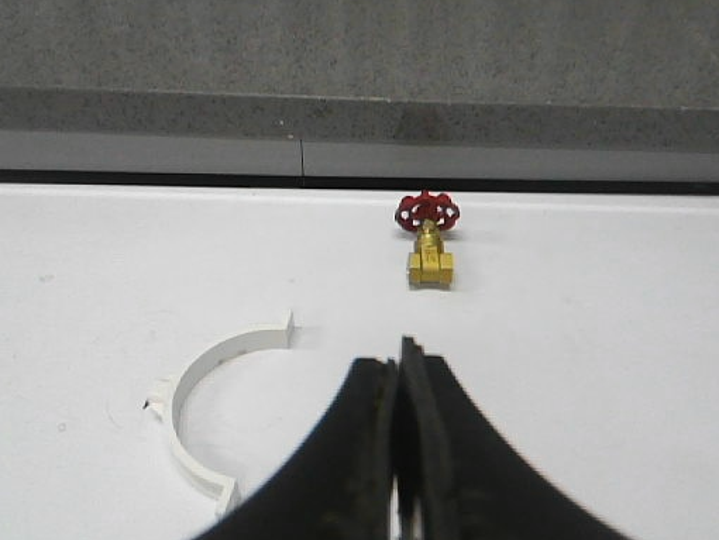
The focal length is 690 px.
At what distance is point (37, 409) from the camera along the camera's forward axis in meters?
0.457

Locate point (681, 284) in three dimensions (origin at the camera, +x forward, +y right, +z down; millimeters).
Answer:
(530, 251, 11)

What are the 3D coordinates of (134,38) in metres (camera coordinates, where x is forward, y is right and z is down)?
(0.618, -0.198, -0.204)

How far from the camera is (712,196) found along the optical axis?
0.611 meters

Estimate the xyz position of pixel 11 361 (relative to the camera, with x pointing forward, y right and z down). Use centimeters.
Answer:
(48.4, -23.3, 6.1)

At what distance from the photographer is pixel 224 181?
2.052 feet

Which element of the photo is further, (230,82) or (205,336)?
(230,82)

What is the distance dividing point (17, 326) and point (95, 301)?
52mm

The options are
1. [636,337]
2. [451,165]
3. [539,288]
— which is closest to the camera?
[636,337]

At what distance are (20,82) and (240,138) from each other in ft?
0.567

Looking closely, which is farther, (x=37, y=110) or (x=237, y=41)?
(x=237, y=41)

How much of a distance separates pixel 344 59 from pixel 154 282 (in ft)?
0.804

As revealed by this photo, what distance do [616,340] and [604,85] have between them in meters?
0.219

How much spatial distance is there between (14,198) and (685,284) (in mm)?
560

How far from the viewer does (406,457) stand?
4.45 inches

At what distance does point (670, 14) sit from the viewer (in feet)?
2.189

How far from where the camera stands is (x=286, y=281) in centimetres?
53.7

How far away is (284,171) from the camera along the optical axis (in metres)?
0.616

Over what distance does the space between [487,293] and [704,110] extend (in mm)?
231

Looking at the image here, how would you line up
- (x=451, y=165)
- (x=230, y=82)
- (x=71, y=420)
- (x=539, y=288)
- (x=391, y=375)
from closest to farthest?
(x=391, y=375)
(x=71, y=420)
(x=539, y=288)
(x=230, y=82)
(x=451, y=165)

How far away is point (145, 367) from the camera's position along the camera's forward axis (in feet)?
1.578

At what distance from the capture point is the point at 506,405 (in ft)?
1.488

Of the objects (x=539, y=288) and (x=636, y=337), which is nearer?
(x=636, y=337)
